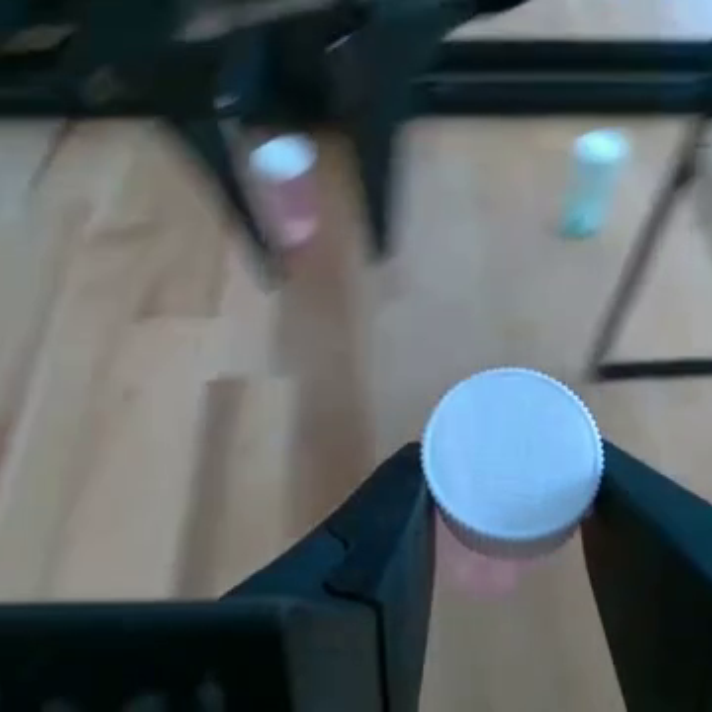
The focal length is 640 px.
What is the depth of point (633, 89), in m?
0.476
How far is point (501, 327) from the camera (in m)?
0.359
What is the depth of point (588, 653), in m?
0.264
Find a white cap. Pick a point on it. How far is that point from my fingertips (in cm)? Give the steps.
Where the fingertips would meet: pixel (514, 466), depth ~ 10.9 cm
White cap: pixel (513, 455), depth ~ 9.2 cm
Ahead = object depth - fingertip depth = 9.2 - 10.9 = -1.7 cm
Right of the fingertips ~ -0.2 cm
Down from the fingertips ~ -0.4 cm
Distance = sqrt(ahead**2 + right**2 + down**2) = sqrt((-1.7)**2 + (-0.2)**2 + (-0.4)**2) = 1.8 cm
